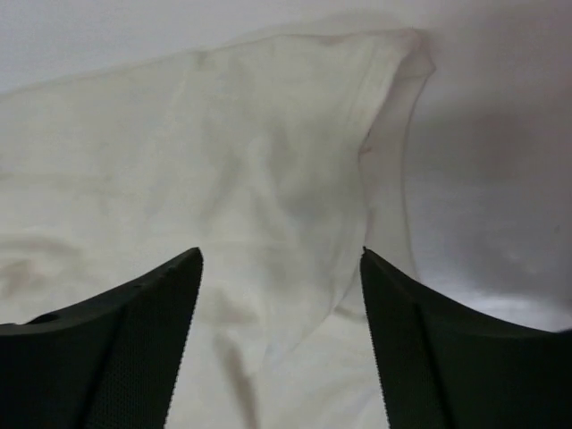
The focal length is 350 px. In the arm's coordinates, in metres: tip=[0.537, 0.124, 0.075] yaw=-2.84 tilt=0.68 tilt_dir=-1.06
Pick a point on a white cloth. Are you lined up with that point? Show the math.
White cloth: pixel (223, 149)
Going straight down, the gripper lands at: (298, 227)
Error right in the picture ~ -0.042 m
Error up in the picture ~ 0.042 m
Picture right, in the arm's axes = (cos(yaw), sin(yaw)) = (cos(-2.84), sin(-2.84)) = (-0.955, -0.297)
Picture up, in the arm's axes = (-sin(yaw), cos(yaw)) = (0.297, -0.955)
Move = error right * picture right + error up * picture up = -0.042 * (-0.955, -0.297) + 0.042 * (0.297, -0.955) = (0.053, -0.028) m
Target = tip + move = (0.537, 0.124) + (0.053, -0.028) = (0.590, 0.096) m
Distance to move = sqrt(0.053**2 + (-0.028)**2) = 0.060 m
Lined up (within 0.02 m)? 0.060 >= 0.02, so no
